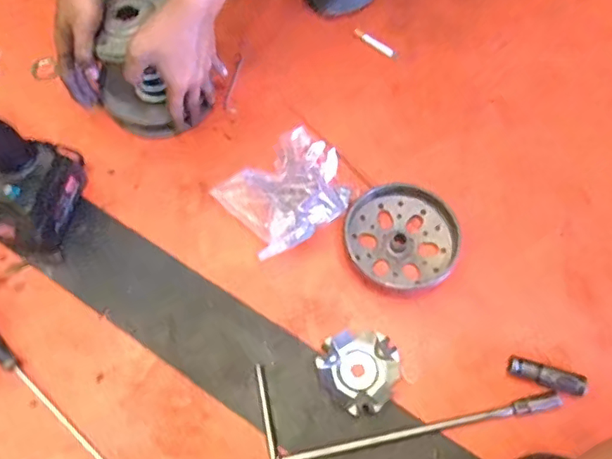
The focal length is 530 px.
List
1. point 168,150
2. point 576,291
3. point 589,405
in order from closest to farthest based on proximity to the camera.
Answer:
point 589,405 → point 576,291 → point 168,150

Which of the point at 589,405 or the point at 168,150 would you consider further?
the point at 168,150

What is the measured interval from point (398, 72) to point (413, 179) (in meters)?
0.182

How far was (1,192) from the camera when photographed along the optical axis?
0.567 metres

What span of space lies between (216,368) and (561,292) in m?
0.406

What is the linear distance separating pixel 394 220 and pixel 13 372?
1.532 ft

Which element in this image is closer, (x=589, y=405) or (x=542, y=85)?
(x=589, y=405)

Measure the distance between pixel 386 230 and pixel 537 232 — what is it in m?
0.186

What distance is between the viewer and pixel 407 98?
2.443 feet

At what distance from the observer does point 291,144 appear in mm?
625

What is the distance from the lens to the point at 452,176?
0.675 metres

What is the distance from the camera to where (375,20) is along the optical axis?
801mm

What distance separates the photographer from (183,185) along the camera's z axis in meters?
0.682

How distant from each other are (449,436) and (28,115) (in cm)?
65.5

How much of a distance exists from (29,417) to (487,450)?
483 mm

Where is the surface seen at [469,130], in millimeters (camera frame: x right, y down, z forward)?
(221, -134, 712)

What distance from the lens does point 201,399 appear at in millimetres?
566

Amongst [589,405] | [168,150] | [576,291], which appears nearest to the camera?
[589,405]

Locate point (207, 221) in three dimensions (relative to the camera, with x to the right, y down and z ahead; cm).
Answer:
(-12.2, -1.0, 65.6)

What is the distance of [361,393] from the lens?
1.848 feet

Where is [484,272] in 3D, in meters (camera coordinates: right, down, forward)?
(0.211, 0.050, 0.623)

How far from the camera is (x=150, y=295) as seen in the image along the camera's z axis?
61.5 cm

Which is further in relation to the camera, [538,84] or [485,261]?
[538,84]
